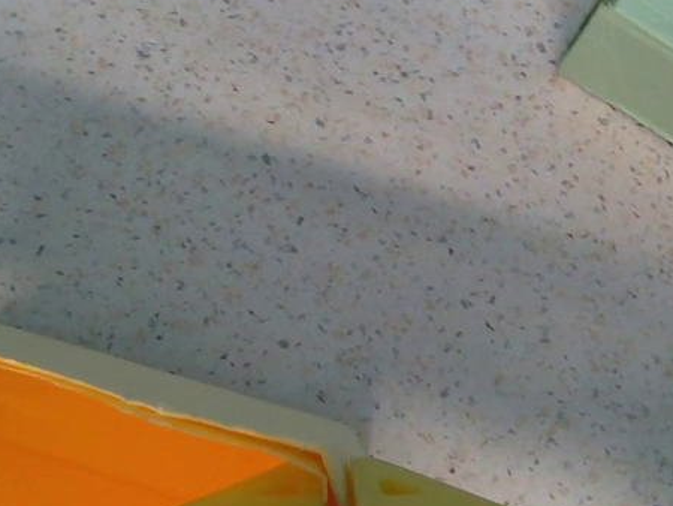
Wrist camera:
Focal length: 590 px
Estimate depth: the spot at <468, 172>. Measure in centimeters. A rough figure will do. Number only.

24

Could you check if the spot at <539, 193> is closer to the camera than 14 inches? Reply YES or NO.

YES

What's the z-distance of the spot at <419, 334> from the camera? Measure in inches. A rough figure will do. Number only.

9

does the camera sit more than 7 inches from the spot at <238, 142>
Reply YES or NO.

YES

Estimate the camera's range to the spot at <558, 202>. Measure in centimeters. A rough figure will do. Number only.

23

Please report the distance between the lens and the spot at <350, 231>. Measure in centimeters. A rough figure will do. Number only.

23

